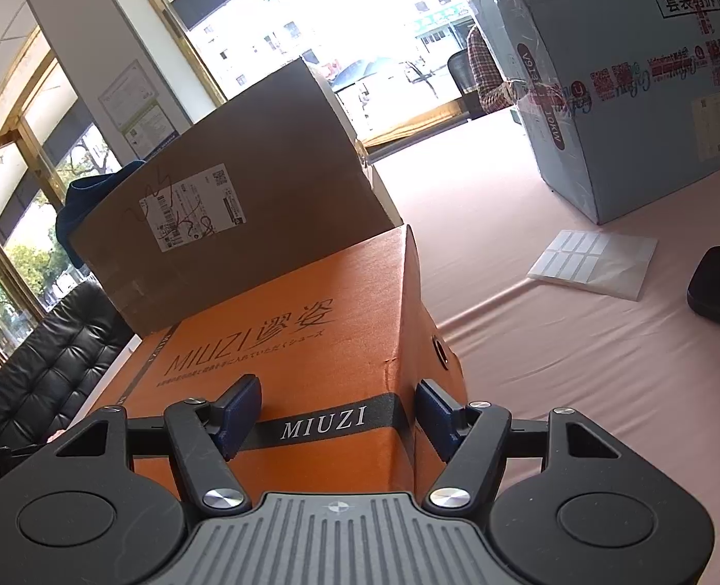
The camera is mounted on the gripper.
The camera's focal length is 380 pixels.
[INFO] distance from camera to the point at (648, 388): 21.8 centimetres.
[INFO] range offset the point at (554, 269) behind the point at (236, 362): 19.8 centimetres.
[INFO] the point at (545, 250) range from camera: 40.7 centimetres.
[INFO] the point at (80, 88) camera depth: 141.6 centimetres.
